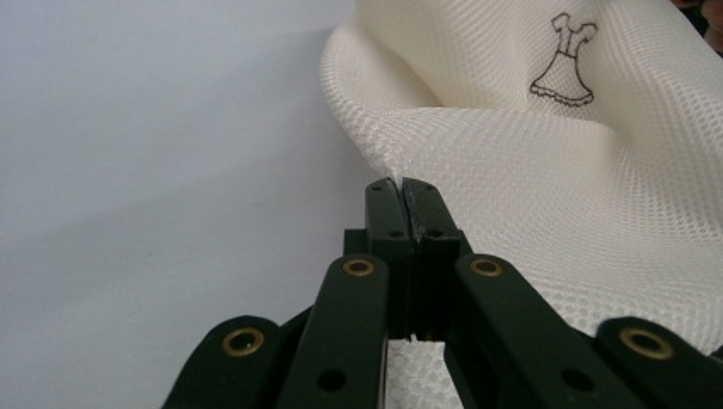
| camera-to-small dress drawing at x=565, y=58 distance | 0.239 metres. |
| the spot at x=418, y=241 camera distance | 0.085 metres. |
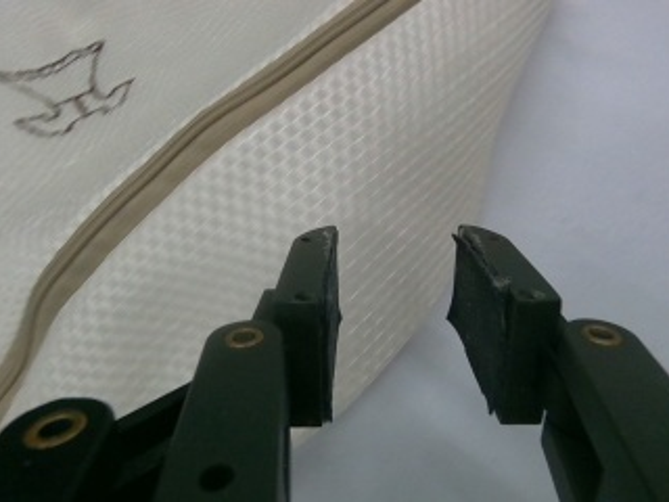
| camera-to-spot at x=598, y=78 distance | 0.171 metres. |
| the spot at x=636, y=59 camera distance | 0.171 metres. |
